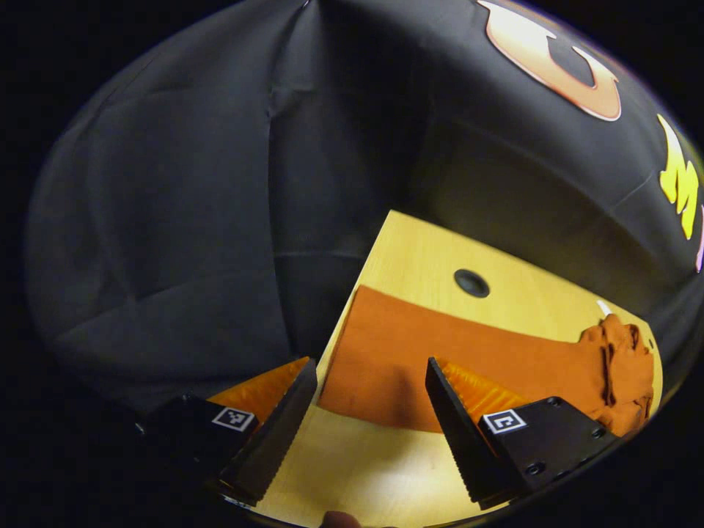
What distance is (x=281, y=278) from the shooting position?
409 millimetres

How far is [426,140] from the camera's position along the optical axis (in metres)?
0.260

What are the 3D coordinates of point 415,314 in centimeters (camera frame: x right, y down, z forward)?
(5.5, 5.1, 19.7)

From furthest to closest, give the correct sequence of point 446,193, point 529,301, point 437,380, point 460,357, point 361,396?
point 446,193 → point 529,301 → point 460,357 → point 361,396 → point 437,380

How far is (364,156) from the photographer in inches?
11.78

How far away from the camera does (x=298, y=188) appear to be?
0.326m

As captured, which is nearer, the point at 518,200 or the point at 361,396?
the point at 361,396

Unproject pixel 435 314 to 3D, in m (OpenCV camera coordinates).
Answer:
(0.077, 0.053, 0.201)

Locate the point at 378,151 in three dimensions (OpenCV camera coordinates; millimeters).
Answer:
(32, -179, 291)

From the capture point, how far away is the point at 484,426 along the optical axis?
5.4cm

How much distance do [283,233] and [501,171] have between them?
14.00 inches

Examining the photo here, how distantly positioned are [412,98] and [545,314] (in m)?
0.370

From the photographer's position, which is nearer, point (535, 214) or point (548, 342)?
point (548, 342)

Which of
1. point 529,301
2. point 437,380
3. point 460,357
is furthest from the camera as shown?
point 529,301

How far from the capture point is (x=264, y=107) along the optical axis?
0.205 m

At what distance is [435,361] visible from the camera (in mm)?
124

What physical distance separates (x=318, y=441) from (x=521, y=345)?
0.214m

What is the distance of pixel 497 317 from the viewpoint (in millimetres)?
213

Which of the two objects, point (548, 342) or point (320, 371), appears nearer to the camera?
point (320, 371)

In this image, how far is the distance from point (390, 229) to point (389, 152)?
127 millimetres

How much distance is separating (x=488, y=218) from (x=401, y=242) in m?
0.159

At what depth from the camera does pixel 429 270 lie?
258mm

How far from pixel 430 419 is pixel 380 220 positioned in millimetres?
339
